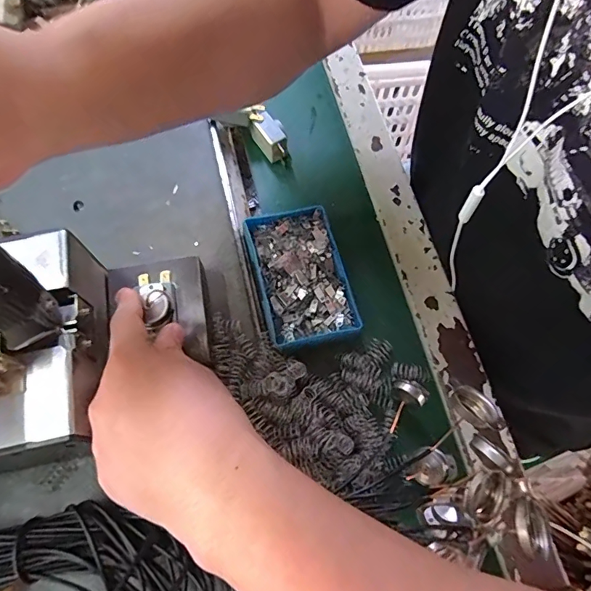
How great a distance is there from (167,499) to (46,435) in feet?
0.277

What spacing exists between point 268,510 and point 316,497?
0.066ft

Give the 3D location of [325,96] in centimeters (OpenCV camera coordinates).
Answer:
(3.0, -20.0, 45.6)

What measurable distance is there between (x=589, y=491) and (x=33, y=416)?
2.452 ft

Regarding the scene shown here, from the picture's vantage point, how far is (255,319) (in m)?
0.343

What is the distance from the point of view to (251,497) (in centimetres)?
18.5

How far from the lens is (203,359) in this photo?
30.6 centimetres

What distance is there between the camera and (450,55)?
314 mm

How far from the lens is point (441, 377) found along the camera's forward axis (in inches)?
14.03

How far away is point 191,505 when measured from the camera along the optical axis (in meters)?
0.190

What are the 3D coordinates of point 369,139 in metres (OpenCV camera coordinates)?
(0.072, -0.151, 0.437)

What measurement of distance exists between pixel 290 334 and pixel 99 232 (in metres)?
0.171

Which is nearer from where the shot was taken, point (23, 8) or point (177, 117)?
point (177, 117)

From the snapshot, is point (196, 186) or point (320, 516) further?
point (196, 186)

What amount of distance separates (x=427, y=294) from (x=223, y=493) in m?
0.252

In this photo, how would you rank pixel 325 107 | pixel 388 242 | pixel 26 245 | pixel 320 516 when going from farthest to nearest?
1. pixel 325 107
2. pixel 388 242
3. pixel 26 245
4. pixel 320 516

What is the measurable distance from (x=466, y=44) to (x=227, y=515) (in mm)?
314

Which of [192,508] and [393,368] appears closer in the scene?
[192,508]

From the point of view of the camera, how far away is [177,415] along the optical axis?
20.5 centimetres

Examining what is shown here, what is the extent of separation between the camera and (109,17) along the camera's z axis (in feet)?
0.625

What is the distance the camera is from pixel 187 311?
317 mm

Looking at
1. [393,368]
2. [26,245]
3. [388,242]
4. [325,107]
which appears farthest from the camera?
[325,107]

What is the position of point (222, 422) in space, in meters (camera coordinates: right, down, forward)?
(-0.033, 0.058, 0.206)
